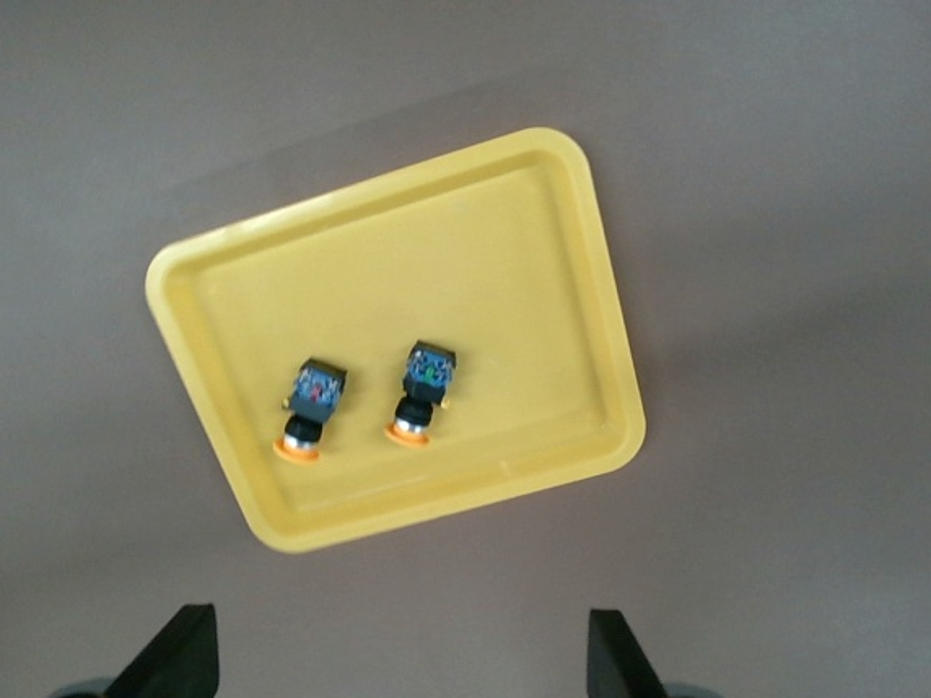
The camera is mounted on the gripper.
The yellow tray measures 33.3 cm across.
